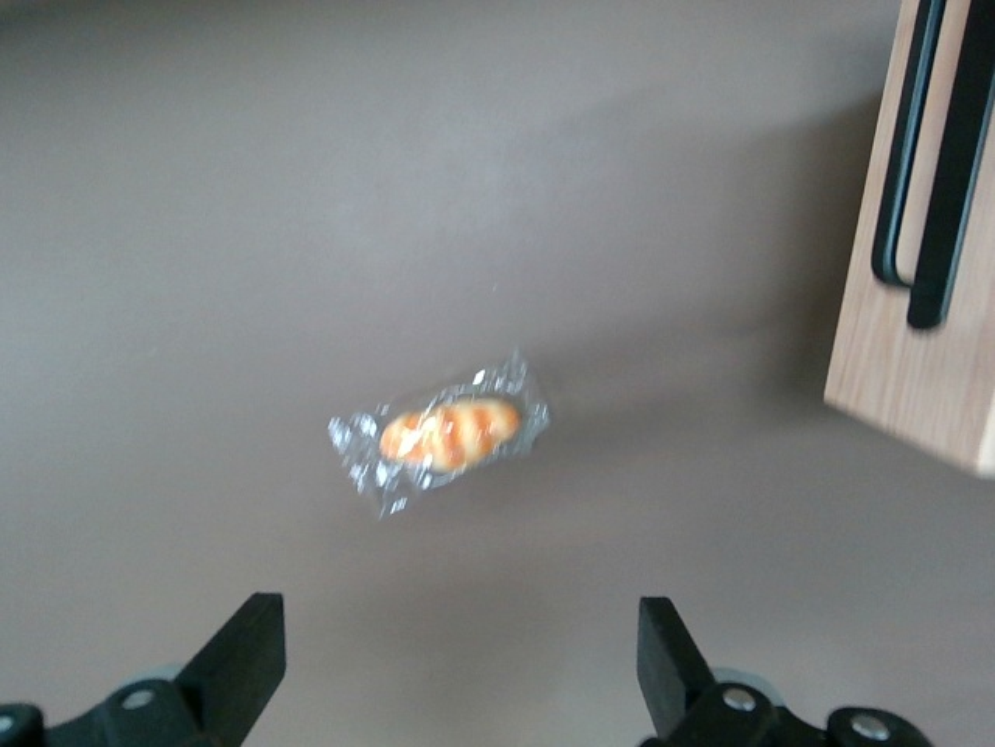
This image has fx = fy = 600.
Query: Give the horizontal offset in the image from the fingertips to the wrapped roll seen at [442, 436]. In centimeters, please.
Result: left by 4.2 centimeters
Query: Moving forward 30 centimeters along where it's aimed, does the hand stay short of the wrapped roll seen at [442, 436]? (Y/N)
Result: Y
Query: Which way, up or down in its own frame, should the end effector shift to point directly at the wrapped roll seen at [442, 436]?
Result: down
